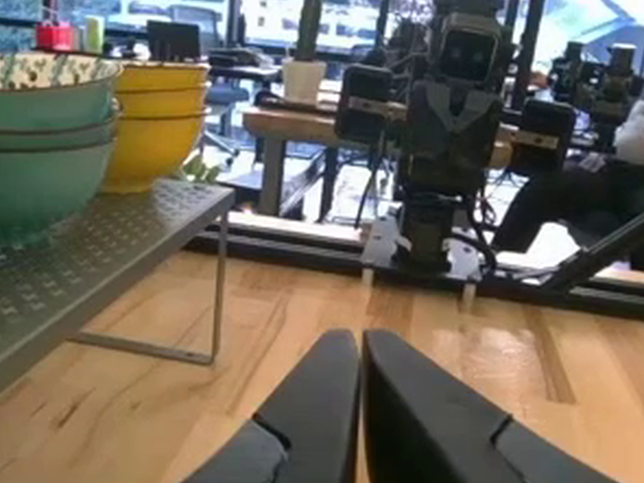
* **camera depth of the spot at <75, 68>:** 0.38 m.
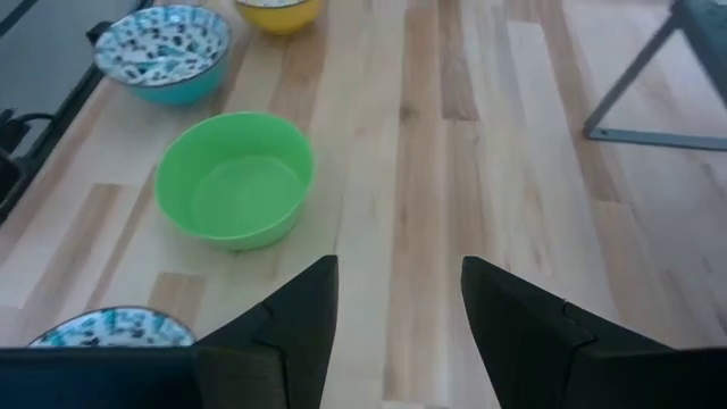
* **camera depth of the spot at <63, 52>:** 0.40 m.
